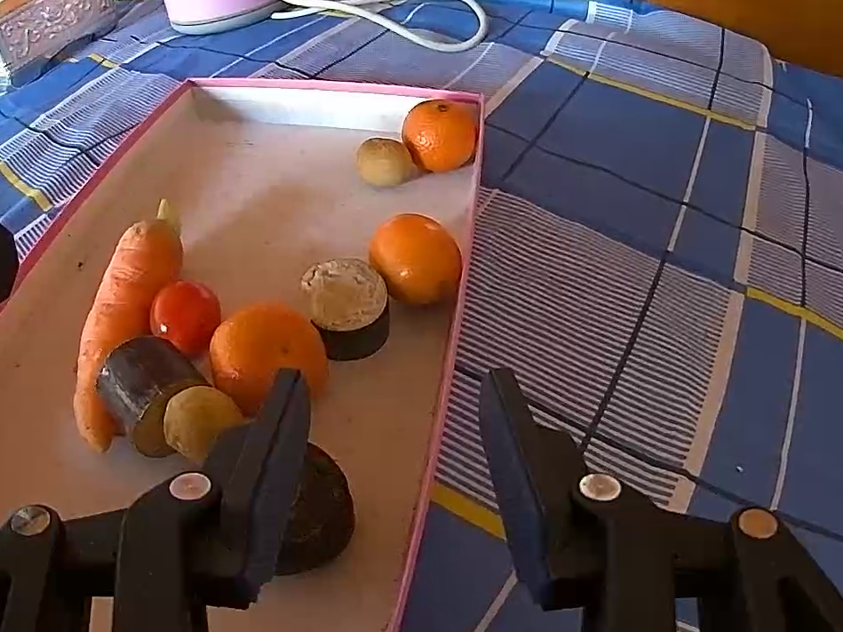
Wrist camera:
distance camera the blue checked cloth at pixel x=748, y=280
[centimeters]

The depth is 22.6 centimeters.

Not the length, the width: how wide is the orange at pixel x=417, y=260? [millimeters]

Looks like 30 millimeters.

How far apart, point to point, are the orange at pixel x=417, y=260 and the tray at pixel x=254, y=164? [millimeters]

I'd say 137 millimeters.

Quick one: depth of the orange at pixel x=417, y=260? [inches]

I'd estimate 8.0 inches.

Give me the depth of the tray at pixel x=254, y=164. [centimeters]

The depth is 29.8 centimeters.

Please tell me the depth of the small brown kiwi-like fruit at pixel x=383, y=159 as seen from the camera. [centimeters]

Looks like 26.7 centimeters.

